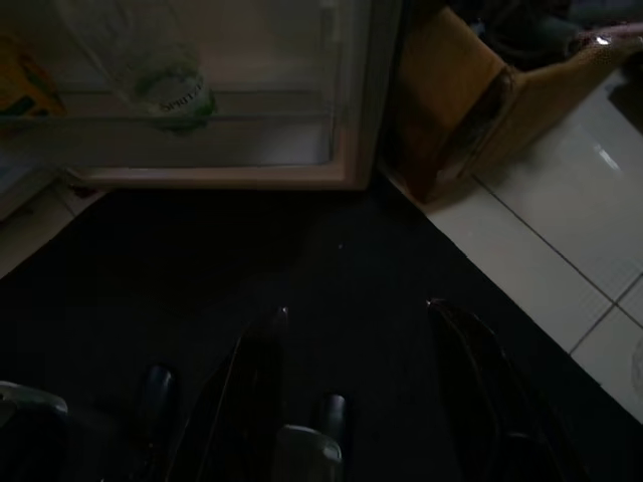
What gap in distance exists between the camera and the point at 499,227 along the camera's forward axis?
27.84 inches

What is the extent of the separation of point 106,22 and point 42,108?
0.606ft

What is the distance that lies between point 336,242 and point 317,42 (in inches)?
15.25

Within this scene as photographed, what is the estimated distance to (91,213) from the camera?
73.2 centimetres

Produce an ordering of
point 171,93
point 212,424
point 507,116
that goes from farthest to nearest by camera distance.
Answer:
point 507,116 > point 171,93 > point 212,424

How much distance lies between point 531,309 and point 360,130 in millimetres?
434

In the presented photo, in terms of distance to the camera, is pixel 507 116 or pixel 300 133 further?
pixel 507 116

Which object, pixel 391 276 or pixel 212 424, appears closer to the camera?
pixel 212 424

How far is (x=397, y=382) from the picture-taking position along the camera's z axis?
64.1 centimetres

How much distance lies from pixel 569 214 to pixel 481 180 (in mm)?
164

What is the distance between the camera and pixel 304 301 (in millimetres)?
678

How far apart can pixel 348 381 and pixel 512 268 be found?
0.340 meters

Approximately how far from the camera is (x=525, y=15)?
44.2cm

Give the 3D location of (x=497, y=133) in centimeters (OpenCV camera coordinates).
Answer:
(21.2, -12.5, 47.8)

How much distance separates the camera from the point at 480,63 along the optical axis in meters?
0.402

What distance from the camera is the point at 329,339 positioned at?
66.1cm

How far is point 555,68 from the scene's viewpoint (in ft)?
1.285

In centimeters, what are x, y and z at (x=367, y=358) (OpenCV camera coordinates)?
(7.6, 19.7, 65.2)

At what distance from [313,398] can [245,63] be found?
496 millimetres

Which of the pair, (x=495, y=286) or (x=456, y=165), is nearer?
(x=456, y=165)

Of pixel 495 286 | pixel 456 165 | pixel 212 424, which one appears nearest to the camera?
pixel 212 424

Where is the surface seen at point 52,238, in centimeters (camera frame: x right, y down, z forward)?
(-48.3, 0.2, 72.4)

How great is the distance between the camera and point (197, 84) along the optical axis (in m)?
0.304
